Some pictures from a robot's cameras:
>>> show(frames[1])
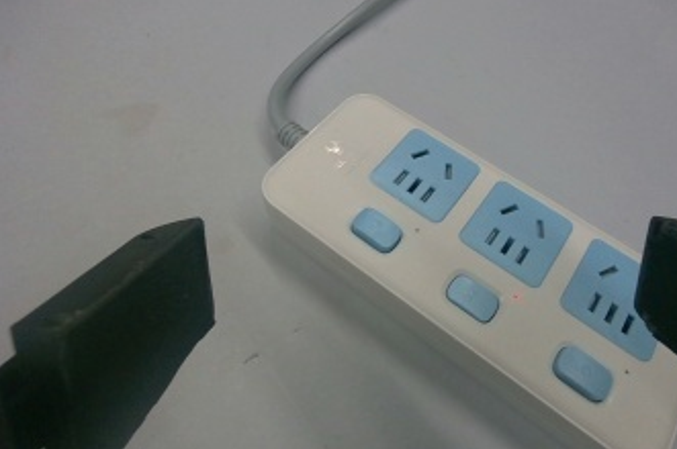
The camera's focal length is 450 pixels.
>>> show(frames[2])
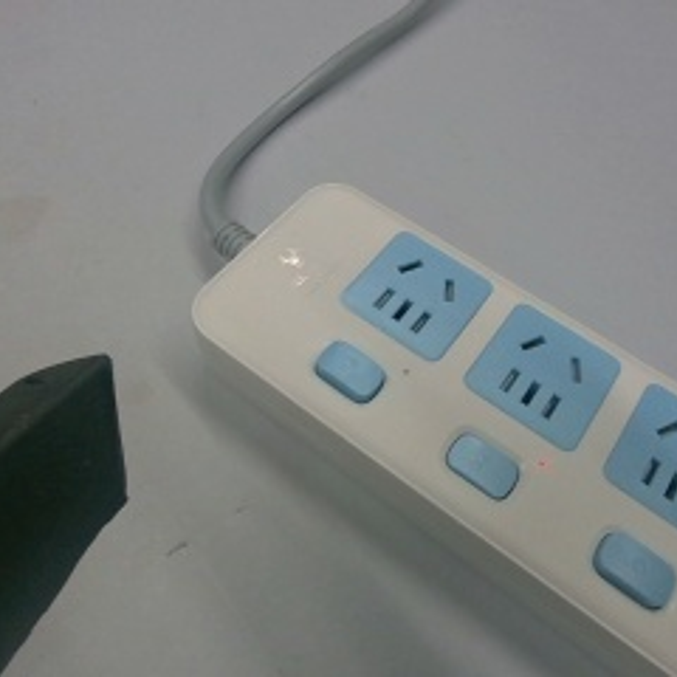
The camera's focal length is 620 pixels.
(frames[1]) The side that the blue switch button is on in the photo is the right.
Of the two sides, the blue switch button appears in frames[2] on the right.
